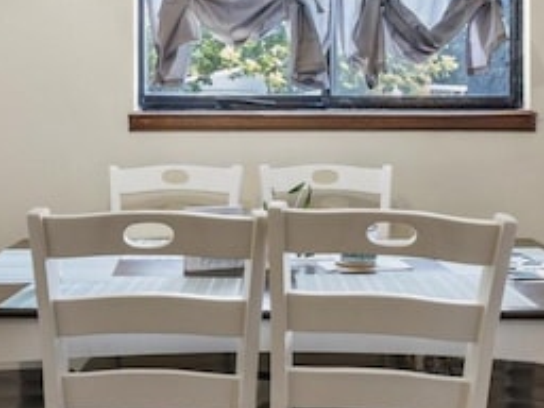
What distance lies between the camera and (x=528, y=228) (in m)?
3.10

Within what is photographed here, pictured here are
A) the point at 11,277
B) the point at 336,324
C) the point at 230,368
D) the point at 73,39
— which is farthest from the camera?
the point at 73,39

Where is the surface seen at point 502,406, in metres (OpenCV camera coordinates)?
(0.51, 0.44, 2.05)

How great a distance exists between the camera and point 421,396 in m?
1.69

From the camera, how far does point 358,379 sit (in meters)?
1.69

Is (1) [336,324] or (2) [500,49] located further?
(2) [500,49]

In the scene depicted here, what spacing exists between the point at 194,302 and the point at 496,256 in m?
0.53

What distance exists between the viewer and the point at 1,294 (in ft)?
6.38

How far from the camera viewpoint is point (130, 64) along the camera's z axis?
311 centimetres

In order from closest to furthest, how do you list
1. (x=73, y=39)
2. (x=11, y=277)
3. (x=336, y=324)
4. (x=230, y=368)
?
1. (x=336, y=324)
2. (x=11, y=277)
3. (x=230, y=368)
4. (x=73, y=39)

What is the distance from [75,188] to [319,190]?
837 millimetres

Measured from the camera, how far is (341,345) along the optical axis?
1816 millimetres

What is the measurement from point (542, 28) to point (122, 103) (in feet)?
4.76

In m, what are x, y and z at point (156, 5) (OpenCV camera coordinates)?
(-0.40, -0.68, 3.11)

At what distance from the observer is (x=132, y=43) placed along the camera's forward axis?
3.11m

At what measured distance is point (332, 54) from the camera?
3.11 metres

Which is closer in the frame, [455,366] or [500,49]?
[455,366]

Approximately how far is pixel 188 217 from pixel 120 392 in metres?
0.37

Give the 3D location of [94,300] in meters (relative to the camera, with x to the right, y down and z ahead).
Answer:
(-0.31, 0.17, 1.66)

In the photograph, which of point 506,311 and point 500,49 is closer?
point 506,311

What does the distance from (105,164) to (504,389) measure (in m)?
1.59

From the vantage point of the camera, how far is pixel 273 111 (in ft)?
10.3

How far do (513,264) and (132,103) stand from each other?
1455 millimetres
